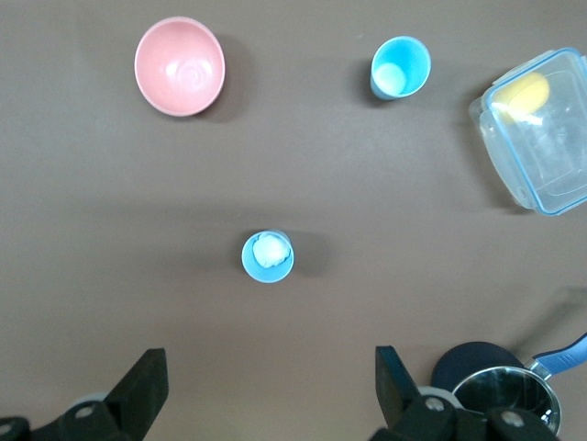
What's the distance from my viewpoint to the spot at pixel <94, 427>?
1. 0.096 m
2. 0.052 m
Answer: 1.
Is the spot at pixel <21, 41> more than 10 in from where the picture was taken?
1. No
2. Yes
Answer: 2.
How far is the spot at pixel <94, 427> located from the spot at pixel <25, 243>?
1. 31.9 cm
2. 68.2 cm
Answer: 2.
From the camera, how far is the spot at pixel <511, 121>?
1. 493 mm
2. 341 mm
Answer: 1.
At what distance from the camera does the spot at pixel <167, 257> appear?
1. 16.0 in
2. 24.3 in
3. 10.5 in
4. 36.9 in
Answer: 2.
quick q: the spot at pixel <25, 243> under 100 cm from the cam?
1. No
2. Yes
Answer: 2.
